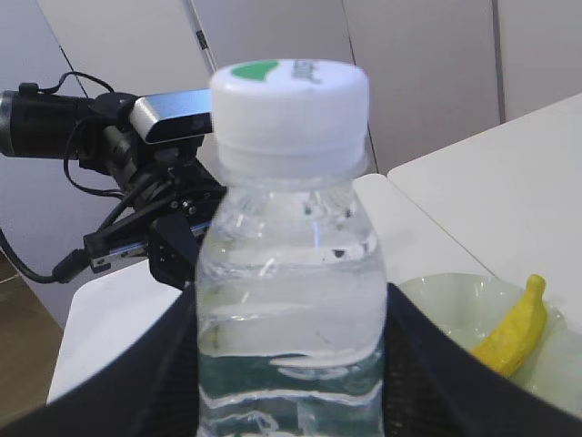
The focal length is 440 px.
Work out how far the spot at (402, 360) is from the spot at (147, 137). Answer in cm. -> 27.9
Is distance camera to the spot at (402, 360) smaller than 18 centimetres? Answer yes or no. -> Yes
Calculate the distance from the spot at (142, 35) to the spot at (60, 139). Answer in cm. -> 101.0
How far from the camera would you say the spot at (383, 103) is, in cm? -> 148.8
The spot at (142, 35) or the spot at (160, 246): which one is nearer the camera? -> spot at (160, 246)
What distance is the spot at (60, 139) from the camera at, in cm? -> 35.0
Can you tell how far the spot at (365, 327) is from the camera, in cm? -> 10.2
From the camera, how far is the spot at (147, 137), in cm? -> 32.4
